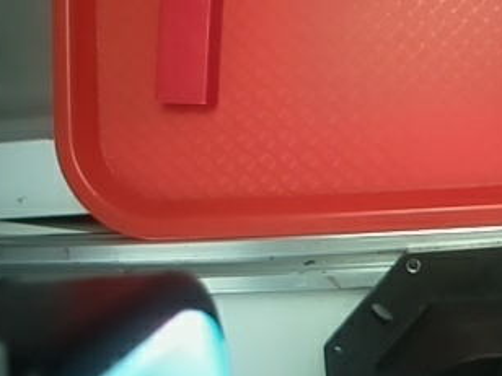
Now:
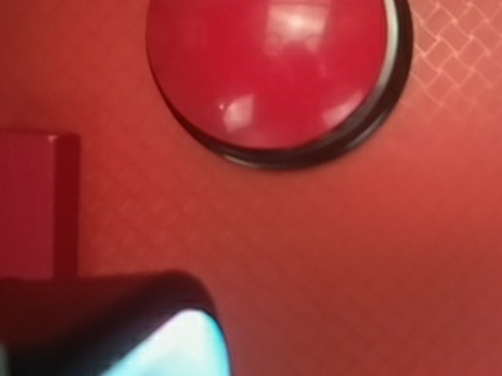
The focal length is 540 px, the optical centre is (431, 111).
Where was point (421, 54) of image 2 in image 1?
out of view
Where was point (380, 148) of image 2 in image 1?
out of view
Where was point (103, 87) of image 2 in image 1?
out of view
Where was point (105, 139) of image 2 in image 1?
out of view
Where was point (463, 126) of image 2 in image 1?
out of view
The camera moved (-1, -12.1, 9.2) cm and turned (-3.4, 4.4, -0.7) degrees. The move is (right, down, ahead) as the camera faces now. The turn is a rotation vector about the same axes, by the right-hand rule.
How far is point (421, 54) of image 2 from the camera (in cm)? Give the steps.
In image 1: out of view, so can't triangulate
Estimated depth ≈ 19.1 cm
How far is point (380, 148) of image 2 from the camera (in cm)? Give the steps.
In image 1: out of view, so can't triangulate
Estimated depth ≈ 19.1 cm
